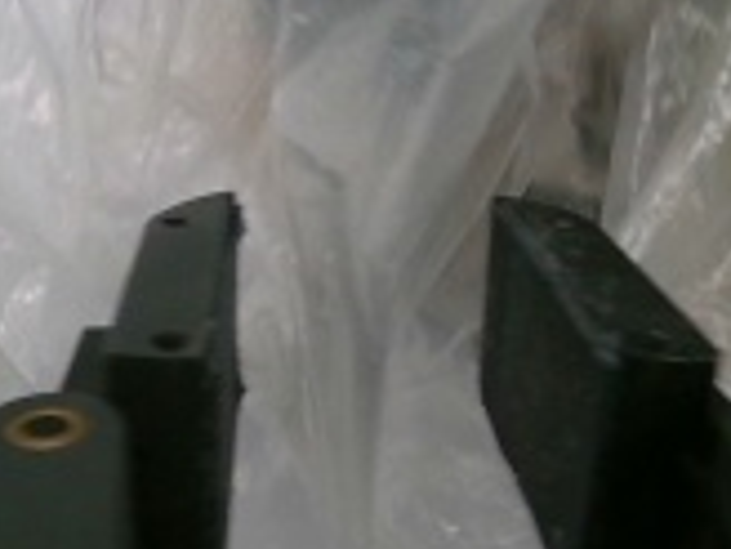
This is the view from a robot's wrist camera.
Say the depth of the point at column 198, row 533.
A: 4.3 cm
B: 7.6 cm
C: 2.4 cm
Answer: B
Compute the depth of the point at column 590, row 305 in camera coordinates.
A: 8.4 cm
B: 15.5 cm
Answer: A
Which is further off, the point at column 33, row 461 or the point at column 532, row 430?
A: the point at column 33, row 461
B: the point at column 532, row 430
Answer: B
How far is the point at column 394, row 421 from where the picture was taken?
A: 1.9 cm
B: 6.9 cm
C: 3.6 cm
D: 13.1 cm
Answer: D
